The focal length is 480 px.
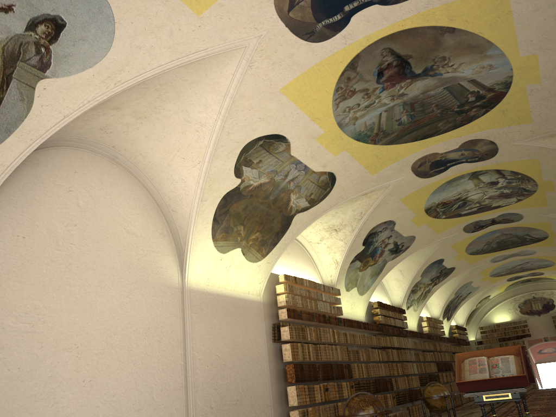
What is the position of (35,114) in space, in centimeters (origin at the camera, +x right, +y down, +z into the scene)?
(-363, -155, 722)

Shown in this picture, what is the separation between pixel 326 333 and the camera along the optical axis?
15015 millimetres

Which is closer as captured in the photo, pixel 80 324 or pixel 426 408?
pixel 80 324

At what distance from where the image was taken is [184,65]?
8187 mm

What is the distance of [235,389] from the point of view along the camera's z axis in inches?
444

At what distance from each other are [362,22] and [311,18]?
3.13ft

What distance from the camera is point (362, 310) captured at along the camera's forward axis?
64.7ft

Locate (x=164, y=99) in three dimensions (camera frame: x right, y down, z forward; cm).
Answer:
(-211, -219, 892)

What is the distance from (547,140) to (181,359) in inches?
429

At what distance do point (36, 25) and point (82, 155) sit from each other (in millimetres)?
3181

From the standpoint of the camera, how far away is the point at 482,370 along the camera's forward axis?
9234 millimetres

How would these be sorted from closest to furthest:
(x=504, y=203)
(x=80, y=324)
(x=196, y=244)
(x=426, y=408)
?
(x=80, y=324), (x=196, y=244), (x=504, y=203), (x=426, y=408)

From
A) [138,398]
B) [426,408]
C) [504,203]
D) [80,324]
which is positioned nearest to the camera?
[80,324]

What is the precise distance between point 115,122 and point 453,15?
20.9 ft

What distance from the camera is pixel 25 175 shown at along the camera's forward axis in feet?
26.6

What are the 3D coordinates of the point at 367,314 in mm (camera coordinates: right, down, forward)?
(3845, 4130, 20600)

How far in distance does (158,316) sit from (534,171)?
40.0 ft

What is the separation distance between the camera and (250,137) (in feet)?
33.7

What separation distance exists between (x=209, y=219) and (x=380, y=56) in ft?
16.6

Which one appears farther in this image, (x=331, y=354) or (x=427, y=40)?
(x=331, y=354)

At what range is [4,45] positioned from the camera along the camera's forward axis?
6.43m

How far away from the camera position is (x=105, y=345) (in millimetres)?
8579

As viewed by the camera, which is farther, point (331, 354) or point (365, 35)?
point (331, 354)
